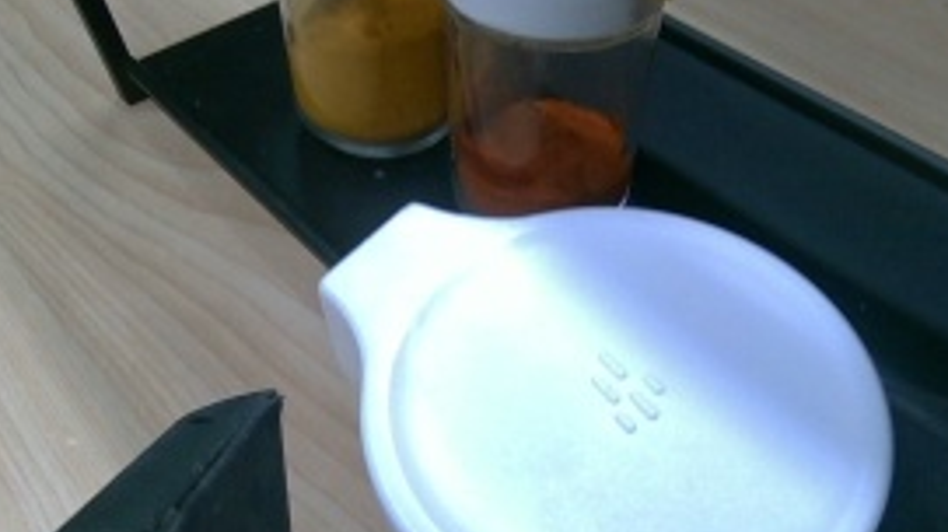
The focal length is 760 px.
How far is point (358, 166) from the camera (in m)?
0.28
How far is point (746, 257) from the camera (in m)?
0.10
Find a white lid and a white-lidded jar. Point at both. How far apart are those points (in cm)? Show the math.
White lid: pixel (561, 1), depth ≈ 17.7 cm
White-lidded jar: pixel (624, 418), depth ≈ 8.3 cm
Difference across the image ≈ 9.3 cm
Depth difference = 17.7 - 8.3 = 9.4 cm
Total distance = √(difference across the image² + depth difference²) = √(9.3² + 9.4²) = 13.2 cm
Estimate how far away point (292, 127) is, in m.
0.30
